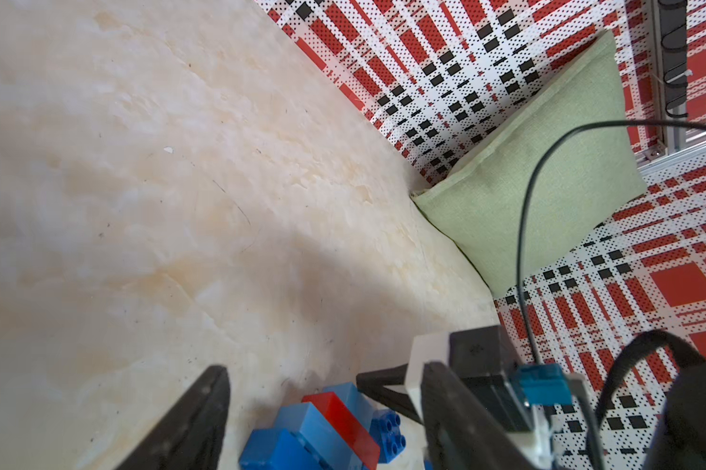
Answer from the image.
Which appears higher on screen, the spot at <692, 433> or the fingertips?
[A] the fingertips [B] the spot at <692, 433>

[A]

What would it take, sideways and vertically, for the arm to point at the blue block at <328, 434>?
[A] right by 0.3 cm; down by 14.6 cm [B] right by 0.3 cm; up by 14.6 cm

[A]

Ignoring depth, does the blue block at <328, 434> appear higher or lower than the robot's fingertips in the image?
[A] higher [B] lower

[B]

